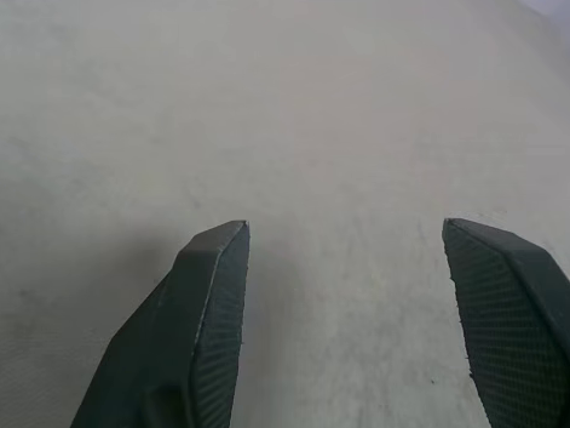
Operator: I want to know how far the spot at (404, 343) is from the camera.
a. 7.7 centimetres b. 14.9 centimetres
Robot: b. 14.9 centimetres
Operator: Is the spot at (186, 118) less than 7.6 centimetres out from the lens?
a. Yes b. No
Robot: b. No
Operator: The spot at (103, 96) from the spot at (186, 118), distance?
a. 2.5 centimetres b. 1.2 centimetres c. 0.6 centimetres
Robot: a. 2.5 centimetres
